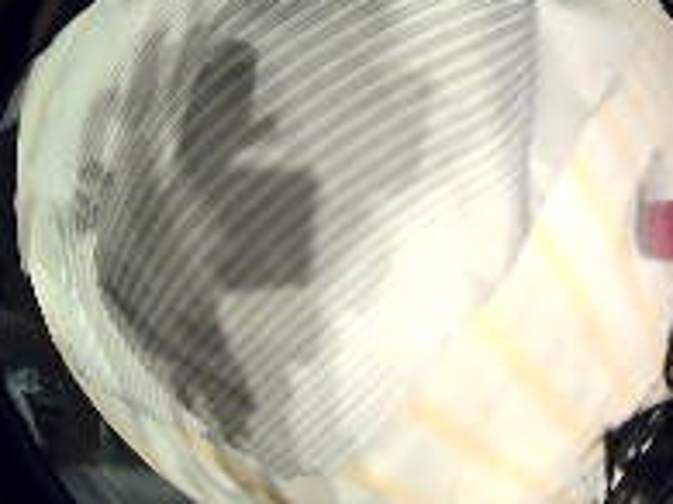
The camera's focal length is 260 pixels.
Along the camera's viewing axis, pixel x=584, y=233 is 12.3 centimeters out.
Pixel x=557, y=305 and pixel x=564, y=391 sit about 7.8 centimeters from each other.
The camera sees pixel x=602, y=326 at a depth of 12.8 centimeters.
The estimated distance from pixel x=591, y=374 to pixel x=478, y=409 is 10.9 centimeters.
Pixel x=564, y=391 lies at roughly 13.2 centimeters from the camera.
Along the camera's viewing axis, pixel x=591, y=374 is 13.0 centimeters out.
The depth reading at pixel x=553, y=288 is 12.8 centimeters.
